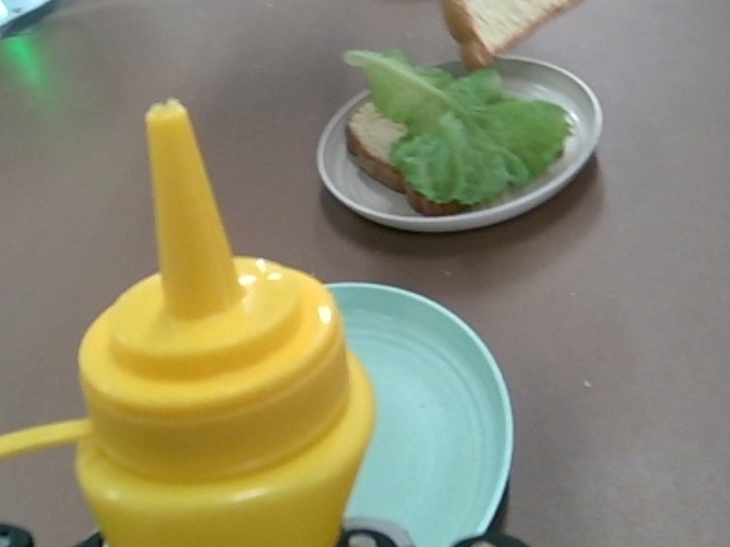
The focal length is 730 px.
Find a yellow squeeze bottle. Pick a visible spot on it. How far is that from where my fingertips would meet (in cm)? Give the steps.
Where the fingertips would meet: at (272, 492), depth ≈ 16.4 cm
Yellow squeeze bottle: at (230, 398), depth ≈ 8.7 cm
Forward = object depth - fingertip depth = 8.7 - 16.4 = -7.7 cm
Right of the fingertips ≈ 0.0 cm
Down from the fingertips ≈ -3.9 cm
Distance = √(forward² + right² + down²) = √((-7.7)² + 0.0² + (-3.9)²) = 8.6 cm
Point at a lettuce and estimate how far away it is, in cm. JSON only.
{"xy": [475, 142], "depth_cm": 47.2}
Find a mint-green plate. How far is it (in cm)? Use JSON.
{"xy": [434, 476], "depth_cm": 33.9}
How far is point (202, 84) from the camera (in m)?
0.73
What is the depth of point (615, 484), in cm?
32.1
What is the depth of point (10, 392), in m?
0.47
